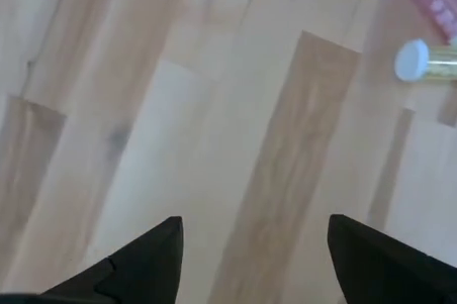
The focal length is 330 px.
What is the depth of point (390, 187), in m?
0.239
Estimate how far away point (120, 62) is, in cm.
22.4
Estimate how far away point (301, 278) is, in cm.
23.2
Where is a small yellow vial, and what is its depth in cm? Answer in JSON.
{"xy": [426, 63], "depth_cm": 21.7}
